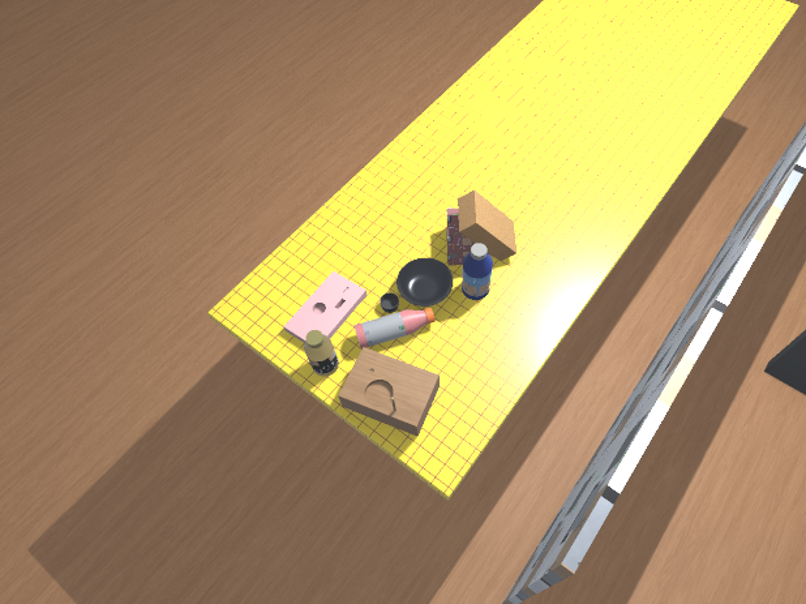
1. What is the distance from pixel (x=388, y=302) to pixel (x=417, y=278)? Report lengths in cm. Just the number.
8.2
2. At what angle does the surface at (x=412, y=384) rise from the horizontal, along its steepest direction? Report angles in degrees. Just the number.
0
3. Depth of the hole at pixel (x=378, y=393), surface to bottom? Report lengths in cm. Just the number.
1.0
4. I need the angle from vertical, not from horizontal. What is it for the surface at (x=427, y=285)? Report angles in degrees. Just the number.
90
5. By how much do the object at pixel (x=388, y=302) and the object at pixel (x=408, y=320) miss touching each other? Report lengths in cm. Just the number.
1.8
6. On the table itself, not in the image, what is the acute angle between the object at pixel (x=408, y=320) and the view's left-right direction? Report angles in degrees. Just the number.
17
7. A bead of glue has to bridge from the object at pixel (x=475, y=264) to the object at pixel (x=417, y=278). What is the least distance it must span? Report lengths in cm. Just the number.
1.8
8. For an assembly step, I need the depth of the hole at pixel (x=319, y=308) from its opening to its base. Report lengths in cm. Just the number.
1.4
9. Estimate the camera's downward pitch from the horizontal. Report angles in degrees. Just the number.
60
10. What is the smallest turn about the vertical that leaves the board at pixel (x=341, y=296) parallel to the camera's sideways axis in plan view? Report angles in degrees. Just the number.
55
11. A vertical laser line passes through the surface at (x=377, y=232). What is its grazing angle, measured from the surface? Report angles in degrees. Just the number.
90
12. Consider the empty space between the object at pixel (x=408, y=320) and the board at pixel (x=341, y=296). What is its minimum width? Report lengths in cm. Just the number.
3.4
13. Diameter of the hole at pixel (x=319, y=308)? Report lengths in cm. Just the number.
2.7
